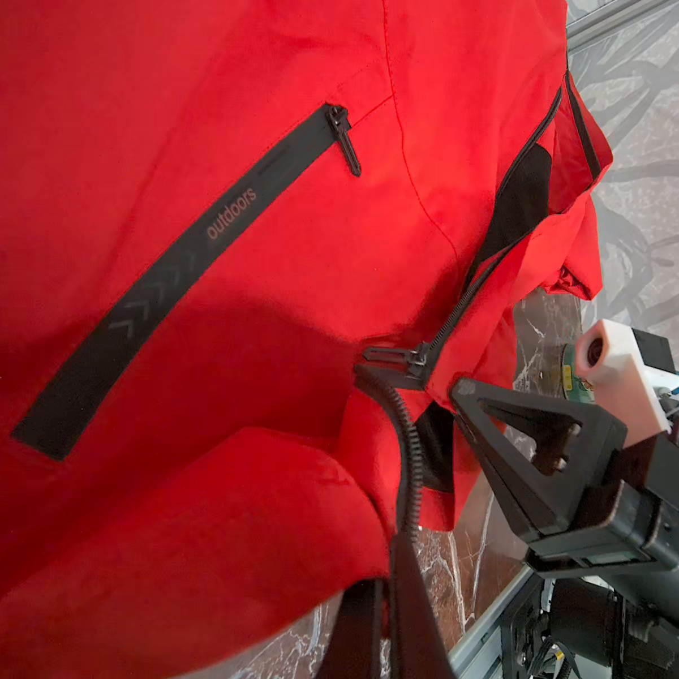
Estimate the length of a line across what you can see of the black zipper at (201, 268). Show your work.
Real span ≈ 17.4 cm
Edge pixels: (22, 442), (350, 126)
Span in the image = √((350 - 22)² + (442 - 126)²) = 455 px
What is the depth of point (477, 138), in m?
0.253
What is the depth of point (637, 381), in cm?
21.8
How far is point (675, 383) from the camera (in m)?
0.228
